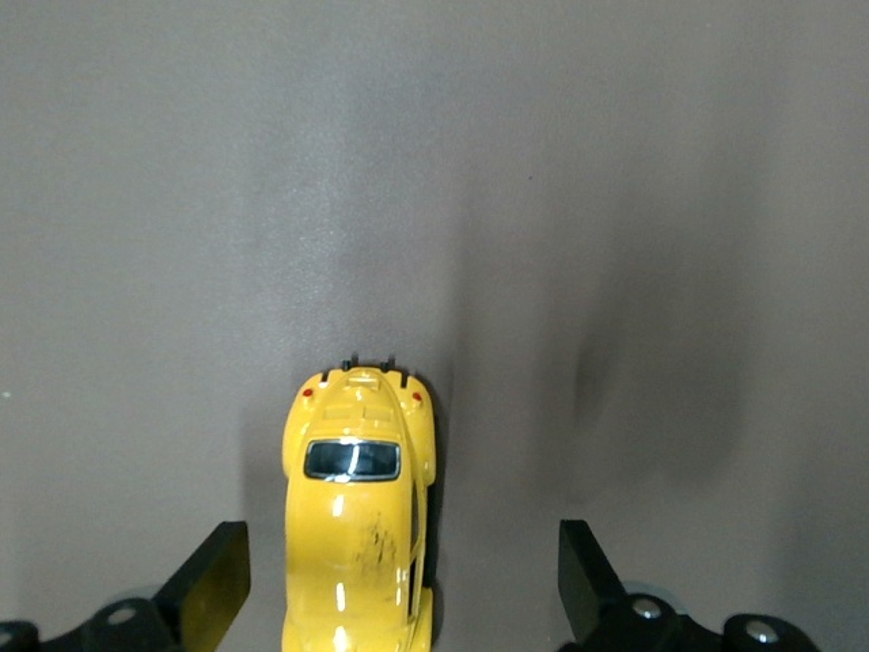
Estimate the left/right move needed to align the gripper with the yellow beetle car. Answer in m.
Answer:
0.010 meters left
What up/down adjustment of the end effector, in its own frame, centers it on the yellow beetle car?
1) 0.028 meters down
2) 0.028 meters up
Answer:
2
